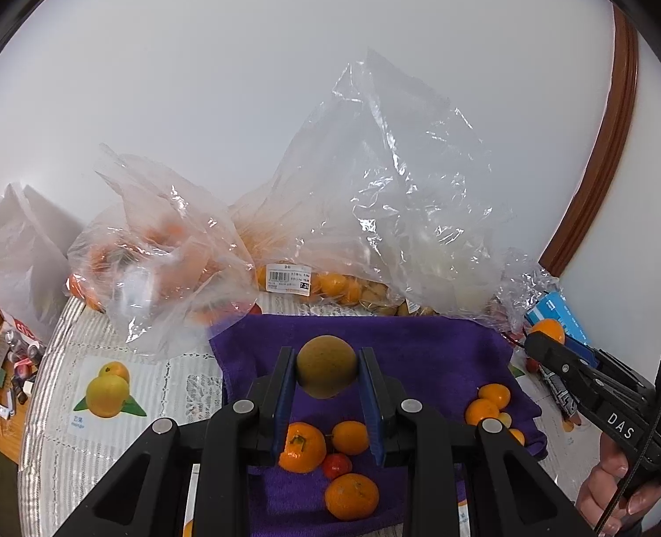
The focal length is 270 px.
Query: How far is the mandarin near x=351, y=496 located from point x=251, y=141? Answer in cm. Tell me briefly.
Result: 39.3 cm or so.
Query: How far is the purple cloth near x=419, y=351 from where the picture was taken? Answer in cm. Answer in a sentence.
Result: The camera is 30.9 cm from the purple cloth near x=419, y=351.
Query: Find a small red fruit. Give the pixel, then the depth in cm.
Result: x=336, y=466, 17.2 cm
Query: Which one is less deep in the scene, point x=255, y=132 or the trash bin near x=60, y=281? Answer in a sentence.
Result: I don't see any trash bin in this image.
